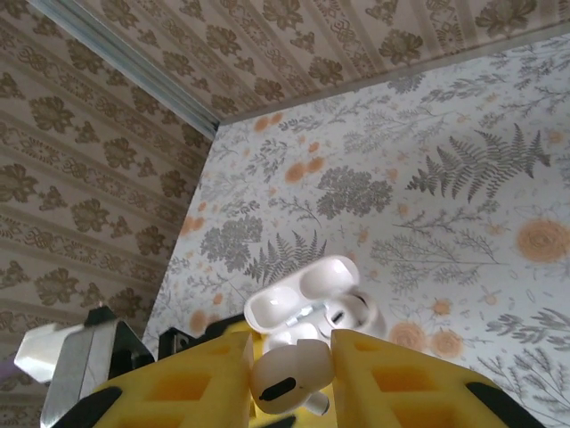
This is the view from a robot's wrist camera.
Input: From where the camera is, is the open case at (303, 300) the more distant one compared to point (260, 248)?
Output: No
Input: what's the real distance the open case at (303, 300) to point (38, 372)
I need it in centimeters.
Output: 12.2 cm
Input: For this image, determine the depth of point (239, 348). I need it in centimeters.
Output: 8.0 cm
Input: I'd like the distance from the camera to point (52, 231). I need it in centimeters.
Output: 62.4 cm
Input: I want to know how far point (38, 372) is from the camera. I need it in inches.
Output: 6.0 in
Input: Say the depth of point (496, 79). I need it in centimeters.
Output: 45.0 cm
